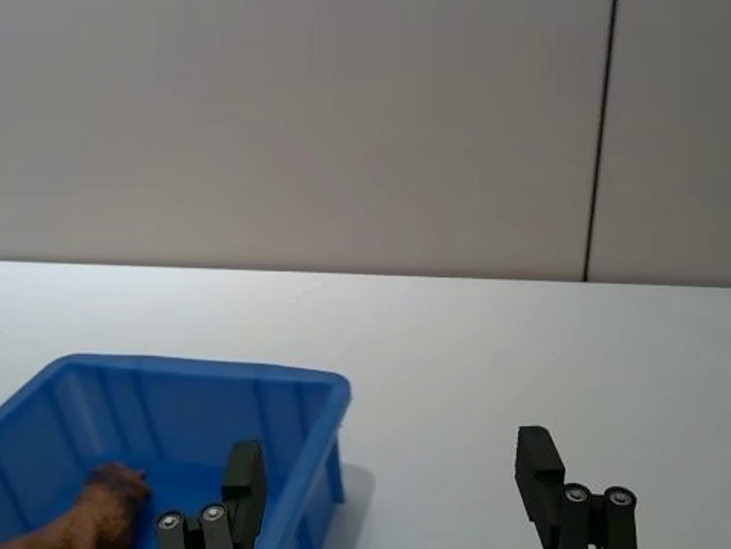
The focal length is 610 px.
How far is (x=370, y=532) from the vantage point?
0.313 m

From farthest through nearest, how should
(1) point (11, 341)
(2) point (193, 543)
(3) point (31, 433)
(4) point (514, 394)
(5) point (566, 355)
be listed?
(1) point (11, 341), (5) point (566, 355), (4) point (514, 394), (3) point (31, 433), (2) point (193, 543)

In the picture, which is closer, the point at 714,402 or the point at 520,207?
the point at 714,402

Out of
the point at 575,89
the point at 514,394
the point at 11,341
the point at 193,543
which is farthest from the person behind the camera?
the point at 11,341

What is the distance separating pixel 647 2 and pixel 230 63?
32.8 centimetres

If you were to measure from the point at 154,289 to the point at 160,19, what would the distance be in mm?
239

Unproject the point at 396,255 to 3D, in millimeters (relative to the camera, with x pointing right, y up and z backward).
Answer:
(29, 18, -572)

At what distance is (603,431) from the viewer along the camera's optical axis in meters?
0.367

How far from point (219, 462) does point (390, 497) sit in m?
0.102

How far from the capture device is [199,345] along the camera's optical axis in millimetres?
488

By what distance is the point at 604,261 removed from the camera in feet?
1.737

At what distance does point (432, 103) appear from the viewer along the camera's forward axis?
501 millimetres

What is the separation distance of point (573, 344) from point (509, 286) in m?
0.095

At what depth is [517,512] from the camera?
0.318m

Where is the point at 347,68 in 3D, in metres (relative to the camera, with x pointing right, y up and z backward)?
(-0.015, 0.169, -0.502)

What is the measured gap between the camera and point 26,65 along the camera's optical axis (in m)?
0.554

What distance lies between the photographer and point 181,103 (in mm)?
543

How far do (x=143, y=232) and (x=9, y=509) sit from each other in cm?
35.7

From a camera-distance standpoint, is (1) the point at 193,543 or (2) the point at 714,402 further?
(2) the point at 714,402

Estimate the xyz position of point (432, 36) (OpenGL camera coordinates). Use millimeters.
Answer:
(53, 186, -477)

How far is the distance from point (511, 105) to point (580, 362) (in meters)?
0.211

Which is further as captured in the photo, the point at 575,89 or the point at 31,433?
the point at 575,89

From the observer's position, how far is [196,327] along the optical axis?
20.15 inches
